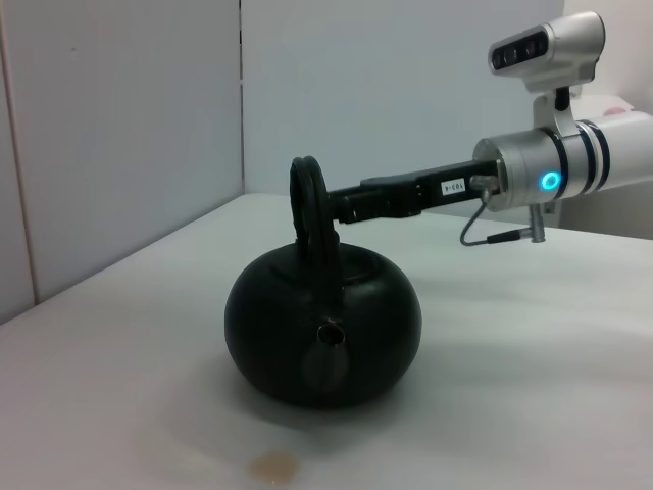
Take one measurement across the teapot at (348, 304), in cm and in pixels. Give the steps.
Actual size ≈ 11.9 cm
Endpoints: (256, 260), (418, 338)
Size in the image = √((418 - 256)² + (338 - 260)²) = 180 px
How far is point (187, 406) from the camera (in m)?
0.41
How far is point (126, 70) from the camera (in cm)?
61.4
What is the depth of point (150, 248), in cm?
68.0
